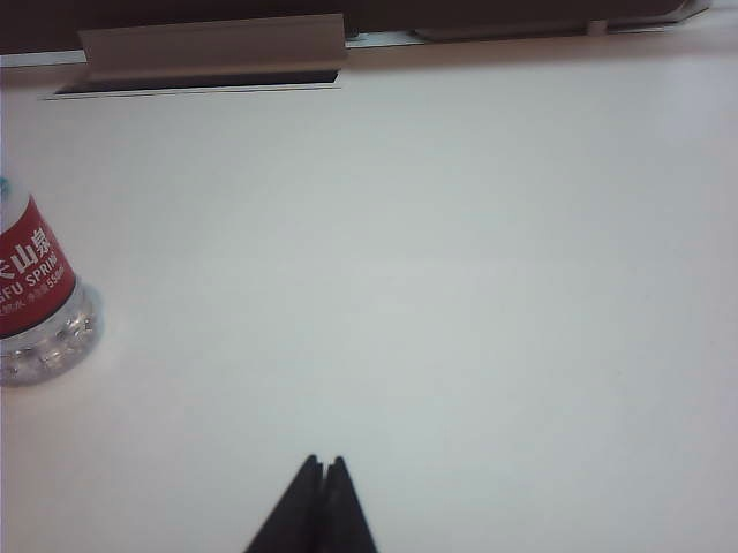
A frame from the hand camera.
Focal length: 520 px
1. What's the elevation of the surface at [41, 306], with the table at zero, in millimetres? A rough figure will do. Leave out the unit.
43
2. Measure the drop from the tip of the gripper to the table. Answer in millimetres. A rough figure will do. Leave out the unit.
116
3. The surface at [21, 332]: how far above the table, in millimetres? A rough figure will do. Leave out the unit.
35
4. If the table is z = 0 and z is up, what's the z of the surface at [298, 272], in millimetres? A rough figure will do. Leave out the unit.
0
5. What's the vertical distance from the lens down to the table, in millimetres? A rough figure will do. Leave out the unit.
203
